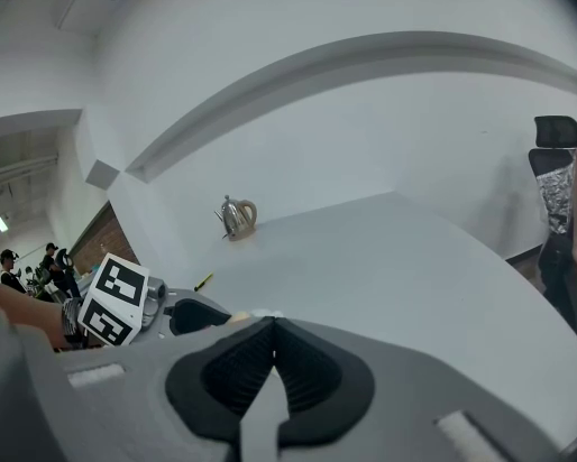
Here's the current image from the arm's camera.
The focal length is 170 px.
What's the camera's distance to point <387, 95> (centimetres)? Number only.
62.5
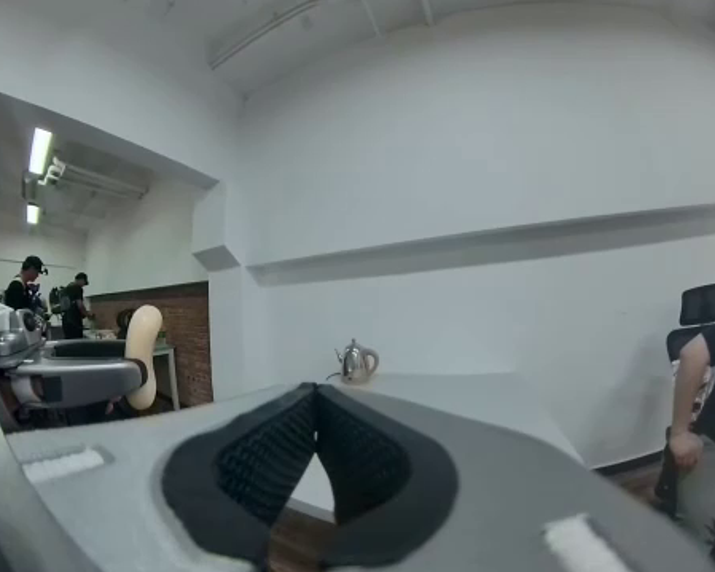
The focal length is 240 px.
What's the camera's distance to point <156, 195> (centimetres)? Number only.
223.0
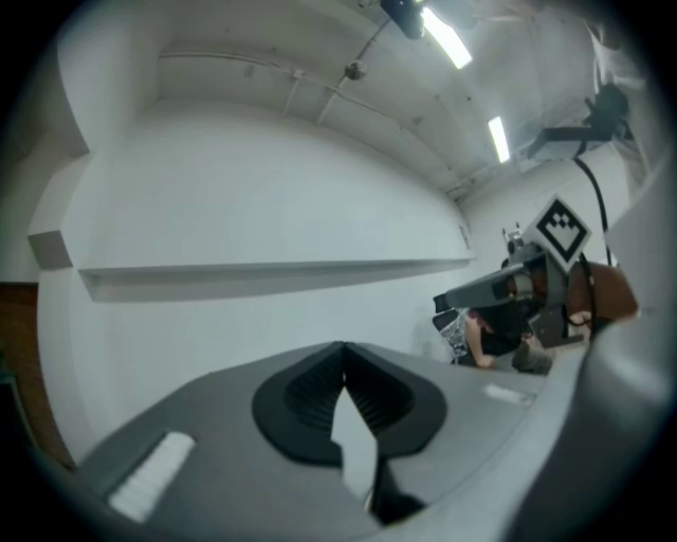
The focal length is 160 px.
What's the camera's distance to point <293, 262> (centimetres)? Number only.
83.1
